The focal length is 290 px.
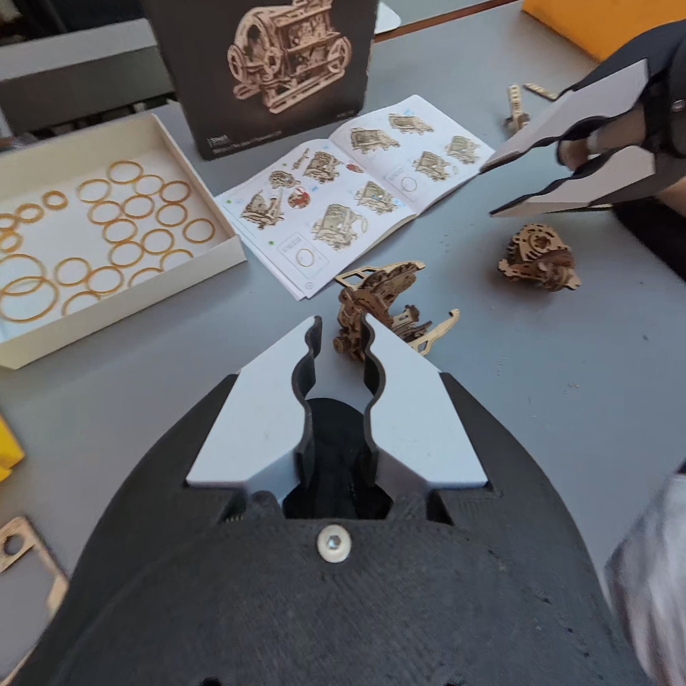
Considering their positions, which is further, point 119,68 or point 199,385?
point 119,68

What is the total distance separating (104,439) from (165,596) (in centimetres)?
20.6

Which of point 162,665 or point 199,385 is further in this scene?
point 199,385

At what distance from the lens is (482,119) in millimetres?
364

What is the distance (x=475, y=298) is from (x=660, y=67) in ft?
0.580

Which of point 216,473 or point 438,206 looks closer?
point 216,473

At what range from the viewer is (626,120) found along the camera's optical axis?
21.0 cm

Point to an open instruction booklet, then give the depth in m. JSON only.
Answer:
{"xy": [352, 193], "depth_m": 0.283}

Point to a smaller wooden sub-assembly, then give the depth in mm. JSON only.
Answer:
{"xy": [538, 259], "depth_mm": 242}

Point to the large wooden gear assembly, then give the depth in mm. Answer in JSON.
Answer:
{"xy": [378, 297], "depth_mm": 179}

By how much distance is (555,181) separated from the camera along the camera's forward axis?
0.708ft

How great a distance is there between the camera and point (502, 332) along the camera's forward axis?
0.256m

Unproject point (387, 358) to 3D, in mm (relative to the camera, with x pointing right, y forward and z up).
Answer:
(16, 101, -5)

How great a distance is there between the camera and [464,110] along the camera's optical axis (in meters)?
0.369

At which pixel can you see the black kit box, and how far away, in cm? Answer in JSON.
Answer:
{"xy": [259, 74], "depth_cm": 25.8}

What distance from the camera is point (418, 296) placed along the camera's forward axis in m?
0.262

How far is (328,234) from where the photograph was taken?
26.7 cm

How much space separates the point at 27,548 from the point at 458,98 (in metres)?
0.590

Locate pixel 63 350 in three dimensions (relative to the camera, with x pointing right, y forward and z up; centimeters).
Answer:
(-20.9, 21.6, -0.6)

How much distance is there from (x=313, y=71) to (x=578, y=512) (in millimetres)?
440

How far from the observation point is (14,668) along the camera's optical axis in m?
0.152
